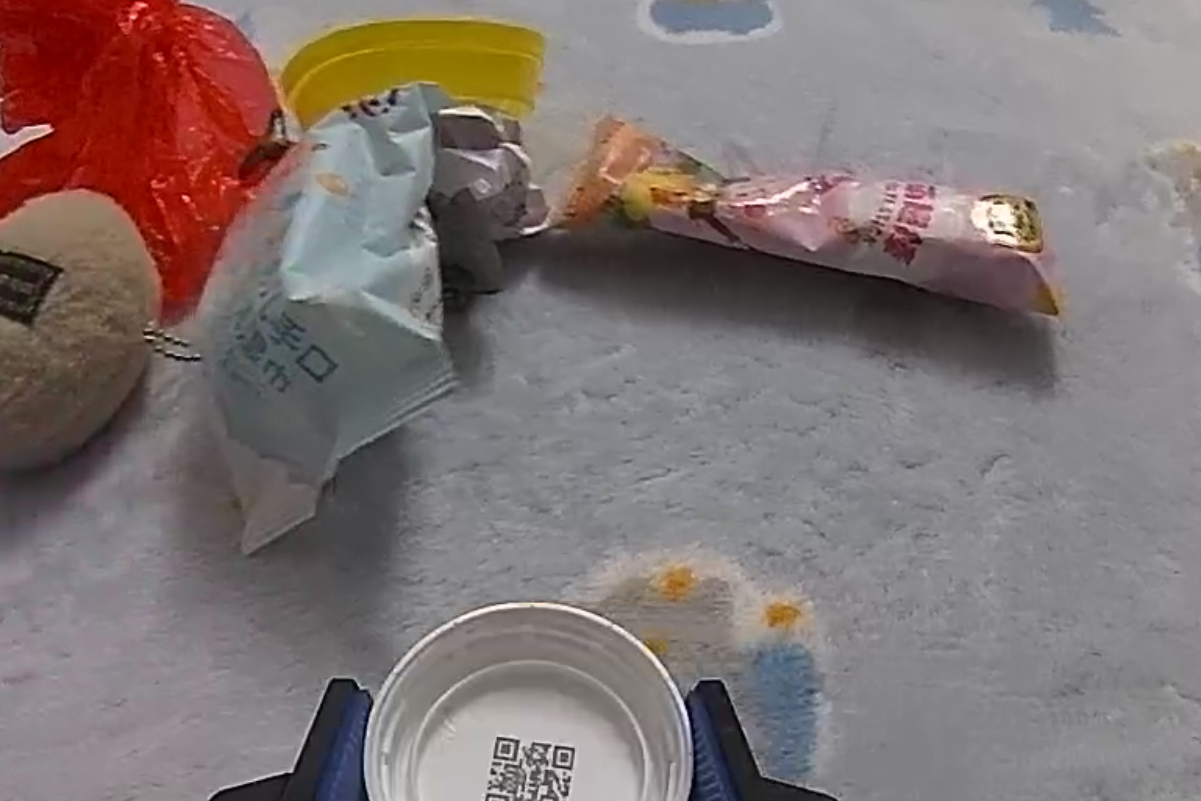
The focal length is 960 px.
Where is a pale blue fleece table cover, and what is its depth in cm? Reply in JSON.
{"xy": [1065, 523], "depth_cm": 17.7}
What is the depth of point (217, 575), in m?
0.20
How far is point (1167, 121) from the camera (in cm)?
25.5
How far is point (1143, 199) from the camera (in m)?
0.23
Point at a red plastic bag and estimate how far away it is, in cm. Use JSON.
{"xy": [111, 81], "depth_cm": 23.3}
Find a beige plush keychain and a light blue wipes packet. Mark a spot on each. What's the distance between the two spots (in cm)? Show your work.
Beige plush keychain: at (36, 336), depth: about 20.5 cm
Light blue wipes packet: at (333, 303), depth: about 16.7 cm
Offset in the image plane: about 8.2 cm
Depth offset = 20.5 - 16.7 = 3.8 cm
Straight-line distance = sqrt(offset in the image plane^2 + depth offset^2) = sqrt(8.2^2 + 3.8^2) = 9.0 cm
